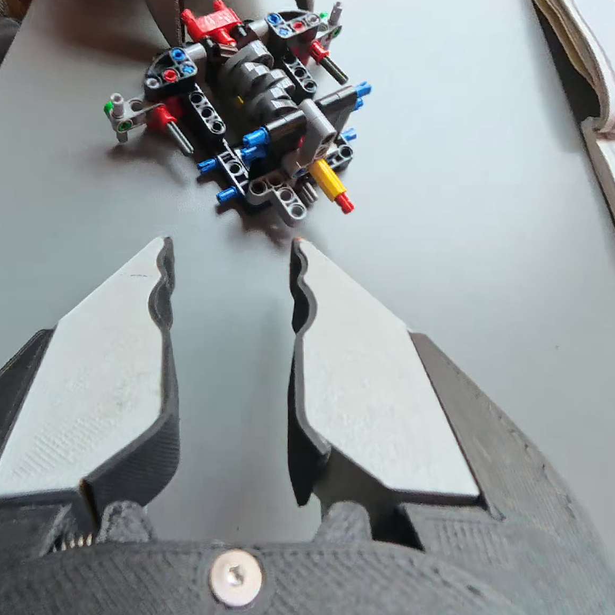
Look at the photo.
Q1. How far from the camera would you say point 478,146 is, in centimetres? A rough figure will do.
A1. 22 centimetres.

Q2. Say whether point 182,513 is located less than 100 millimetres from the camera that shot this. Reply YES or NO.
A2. NO.

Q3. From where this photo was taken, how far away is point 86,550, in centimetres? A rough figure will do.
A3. 5 centimetres.

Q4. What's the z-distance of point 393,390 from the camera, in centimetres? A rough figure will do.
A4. 9 centimetres.

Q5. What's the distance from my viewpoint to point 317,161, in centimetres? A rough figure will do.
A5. 17 centimetres.

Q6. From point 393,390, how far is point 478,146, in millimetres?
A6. 176 millimetres.

